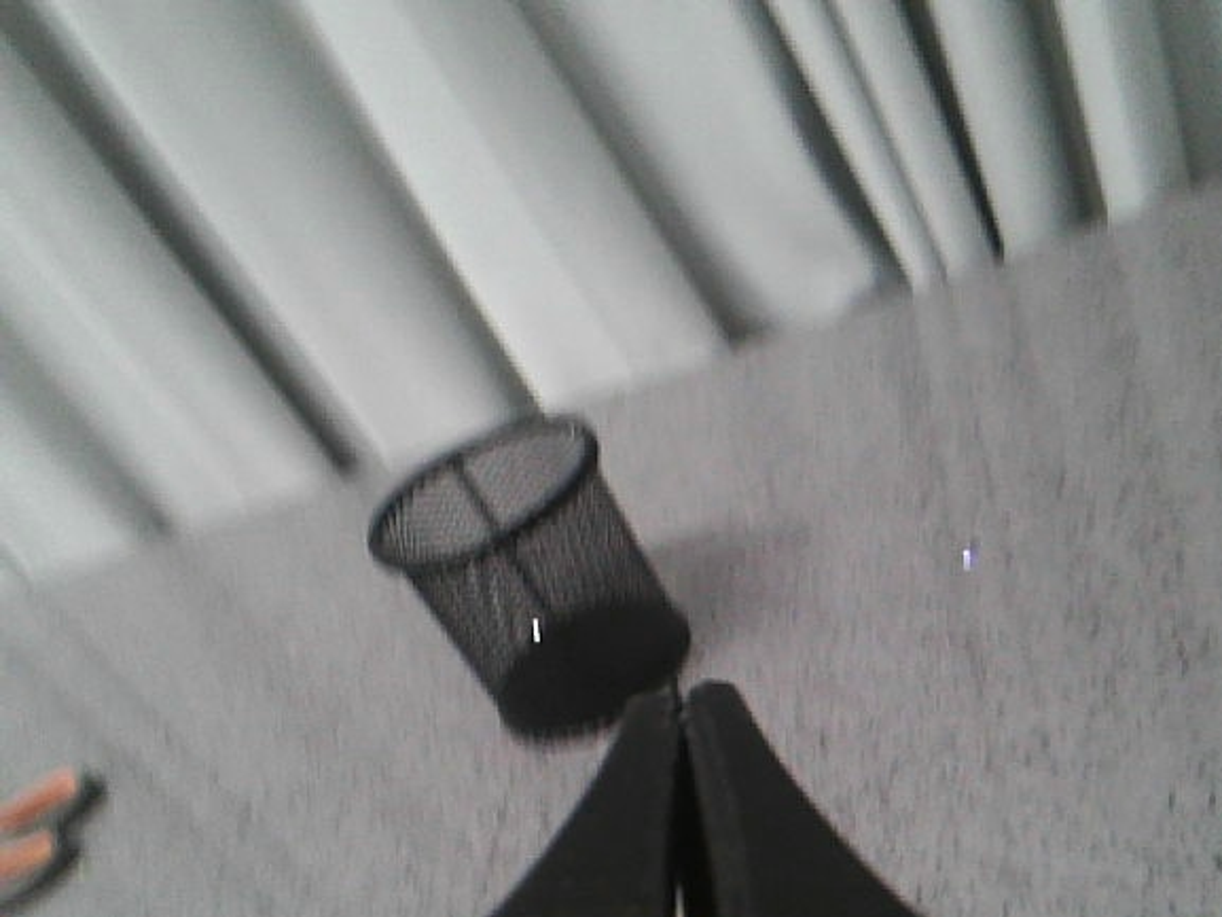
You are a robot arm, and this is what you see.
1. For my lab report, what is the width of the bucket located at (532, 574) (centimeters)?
7.4cm wide.
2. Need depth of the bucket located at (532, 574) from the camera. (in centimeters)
About 34.2cm.
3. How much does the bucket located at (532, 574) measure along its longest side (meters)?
About 0.119m.
